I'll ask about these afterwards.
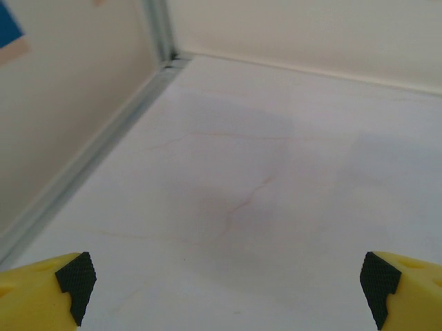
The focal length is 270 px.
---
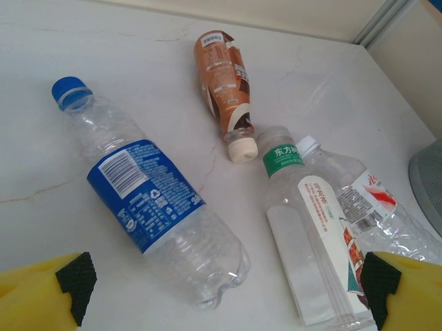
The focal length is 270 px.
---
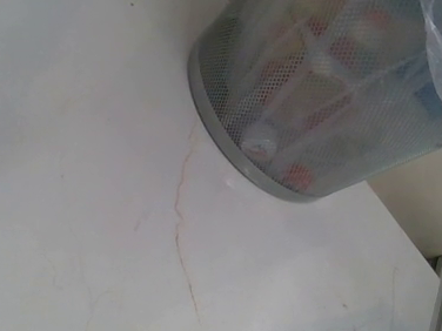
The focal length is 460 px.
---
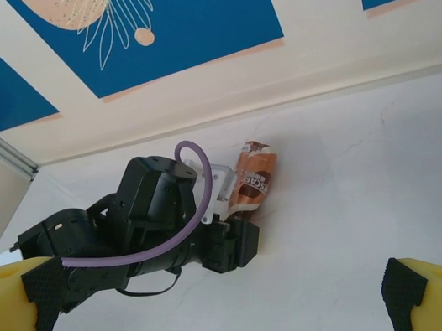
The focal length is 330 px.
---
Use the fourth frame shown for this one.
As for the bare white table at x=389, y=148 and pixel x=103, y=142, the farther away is pixel x=103, y=142.
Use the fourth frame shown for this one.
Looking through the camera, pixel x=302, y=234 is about 46.2 centimeters away.
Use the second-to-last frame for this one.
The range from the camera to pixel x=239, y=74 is 39.2 centimeters.
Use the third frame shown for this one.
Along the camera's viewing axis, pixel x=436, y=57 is 28.6 centimeters out.
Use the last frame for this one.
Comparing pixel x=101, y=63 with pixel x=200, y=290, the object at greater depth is pixel x=101, y=63.
